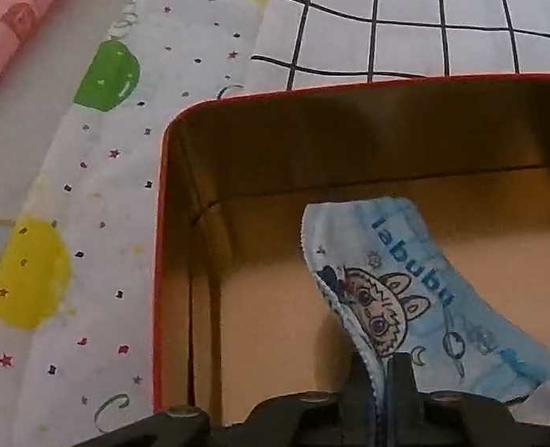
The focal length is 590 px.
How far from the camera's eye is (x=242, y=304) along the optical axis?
0.219m

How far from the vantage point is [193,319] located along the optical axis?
0.608ft

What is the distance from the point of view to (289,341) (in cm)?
20.9

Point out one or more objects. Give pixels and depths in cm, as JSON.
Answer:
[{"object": "spotted cloth", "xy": [132, 140], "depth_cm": 27.5}]

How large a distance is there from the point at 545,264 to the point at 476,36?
0.471 ft

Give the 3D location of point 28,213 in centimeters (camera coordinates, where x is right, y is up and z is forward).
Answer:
(-11.1, 0.5, 25.2)

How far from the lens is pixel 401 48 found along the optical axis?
0.295m

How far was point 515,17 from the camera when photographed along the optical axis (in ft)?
1.007

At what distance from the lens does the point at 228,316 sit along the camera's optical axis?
216mm

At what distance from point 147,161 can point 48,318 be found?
3.35 inches

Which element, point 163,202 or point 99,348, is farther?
point 99,348

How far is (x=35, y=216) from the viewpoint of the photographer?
0.822 ft

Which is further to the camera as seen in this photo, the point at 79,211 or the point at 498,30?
the point at 498,30

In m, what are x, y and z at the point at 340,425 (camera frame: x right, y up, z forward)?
(0.011, -0.037, 0.104)

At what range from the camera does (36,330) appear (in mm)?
218

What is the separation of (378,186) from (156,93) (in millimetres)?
131

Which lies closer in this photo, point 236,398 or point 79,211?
point 236,398
